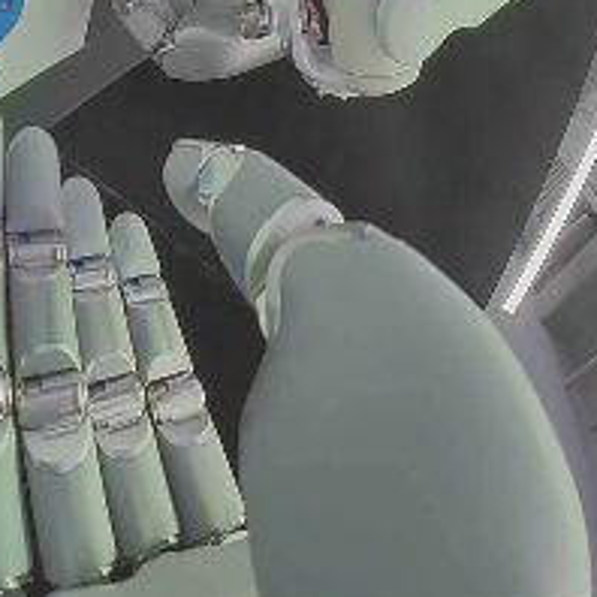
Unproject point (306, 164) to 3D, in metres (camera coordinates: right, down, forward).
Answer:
(0.022, -0.279, 1.038)

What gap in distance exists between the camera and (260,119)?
3.215 ft

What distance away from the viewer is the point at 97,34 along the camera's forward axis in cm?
35.6

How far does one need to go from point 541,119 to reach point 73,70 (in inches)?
48.84

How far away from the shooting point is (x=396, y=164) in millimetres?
1074

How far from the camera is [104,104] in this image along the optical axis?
2.864ft

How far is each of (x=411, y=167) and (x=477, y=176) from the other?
21.7cm

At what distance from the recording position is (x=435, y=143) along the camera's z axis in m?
1.068

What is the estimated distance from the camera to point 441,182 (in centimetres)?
111.0

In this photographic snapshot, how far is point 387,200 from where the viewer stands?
3.638ft

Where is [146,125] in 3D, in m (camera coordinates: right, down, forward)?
(-0.370, -0.345, 0.920)

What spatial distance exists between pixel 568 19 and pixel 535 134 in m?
0.319

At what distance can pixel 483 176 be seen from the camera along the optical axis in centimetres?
111.9

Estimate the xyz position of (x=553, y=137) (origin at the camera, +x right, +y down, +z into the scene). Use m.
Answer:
(0.800, -0.397, 1.103)

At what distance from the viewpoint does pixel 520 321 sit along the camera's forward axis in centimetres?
245.6
